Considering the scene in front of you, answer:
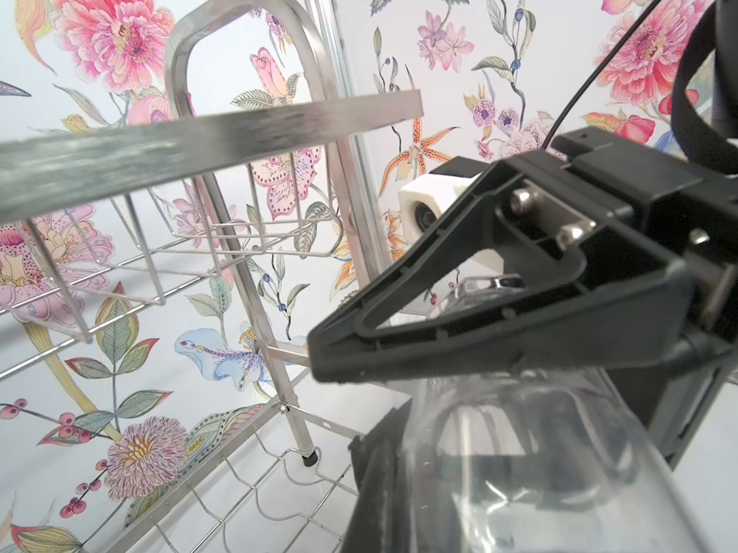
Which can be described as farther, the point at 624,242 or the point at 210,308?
the point at 210,308

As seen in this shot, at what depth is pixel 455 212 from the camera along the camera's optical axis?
10.7 centimetres

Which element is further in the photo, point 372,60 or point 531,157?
point 372,60

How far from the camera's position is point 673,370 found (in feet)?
0.258

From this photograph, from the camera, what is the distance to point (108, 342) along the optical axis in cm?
46.2

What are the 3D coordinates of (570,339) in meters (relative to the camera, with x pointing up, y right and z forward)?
(-0.012, 0.042, 0.073)

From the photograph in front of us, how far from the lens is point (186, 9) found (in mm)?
498

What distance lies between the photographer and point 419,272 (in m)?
0.102

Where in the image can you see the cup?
(540, 481)

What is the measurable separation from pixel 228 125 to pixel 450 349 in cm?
7.7

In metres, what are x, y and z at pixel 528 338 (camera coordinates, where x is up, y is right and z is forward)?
(-0.012, 0.033, 0.074)

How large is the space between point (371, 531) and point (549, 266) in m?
0.067

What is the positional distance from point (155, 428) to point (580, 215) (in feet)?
1.814

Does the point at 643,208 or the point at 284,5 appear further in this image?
the point at 284,5

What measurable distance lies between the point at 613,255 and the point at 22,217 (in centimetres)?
11.6

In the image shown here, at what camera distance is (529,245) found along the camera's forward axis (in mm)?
96

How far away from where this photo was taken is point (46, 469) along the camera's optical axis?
16.56 inches

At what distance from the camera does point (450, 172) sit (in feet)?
0.587
